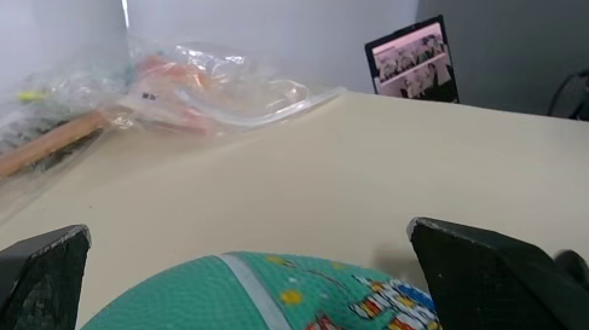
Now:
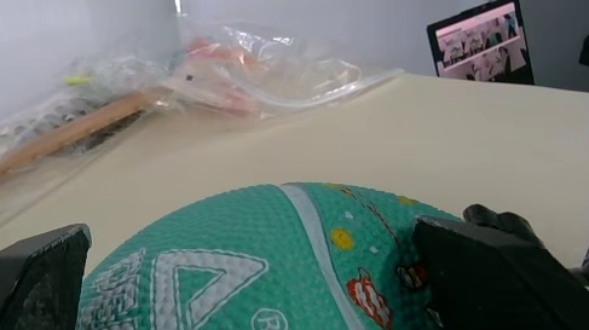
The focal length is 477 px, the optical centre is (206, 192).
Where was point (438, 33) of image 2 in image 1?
[374, 51]
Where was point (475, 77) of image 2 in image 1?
[409, 92]
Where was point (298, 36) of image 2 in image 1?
[248, 55]
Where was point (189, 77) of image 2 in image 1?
[145, 95]
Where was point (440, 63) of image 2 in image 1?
[377, 79]
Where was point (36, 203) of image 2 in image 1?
[1, 227]
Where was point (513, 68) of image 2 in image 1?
[440, 82]
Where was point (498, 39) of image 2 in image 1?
[427, 56]
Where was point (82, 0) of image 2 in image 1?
[31, 13]
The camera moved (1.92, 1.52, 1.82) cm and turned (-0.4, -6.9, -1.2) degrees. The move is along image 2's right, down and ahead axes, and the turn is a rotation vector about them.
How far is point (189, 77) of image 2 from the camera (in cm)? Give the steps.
Match in image 1: (145, 95)
Lens distortion: small
Corrected for the turn = (145, 95) rotated by (0.4, 6.9, 1.2) degrees = (205, 92)
Parallax in x = 205 − 189 = 16 px
Pixels from centre = 205 − 206 = -1 px
Depth = (focal length × move right − pixels from centre × move ahead) ÷ parallax = (477 × 1.92 − (-1) × 1.82) ÷ 16 = (915.84 − (-1.82)) ÷ 16 = 917.66 ÷ 16 = 57.4 cm
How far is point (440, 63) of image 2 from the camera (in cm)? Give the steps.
Match in image 1: (377, 79)
Lens distortion: small
Corrected for the turn = (377, 79) rotated by (0.4, 6.9, 1.2) degrees = (448, 74)
Parallax in y = 74 − 63 = 11 px
Pixels from centre = 74 − 192 = -118 px
Depth = (focal length × move down − pixels from centre × move ahead) ÷ parallax = (477 × 1.52 − (-118) × 1.82) ÷ 11 = (725.04 − (-214.76)) ÷ 11 = 939.8 ÷ 11 = 85.4 cm
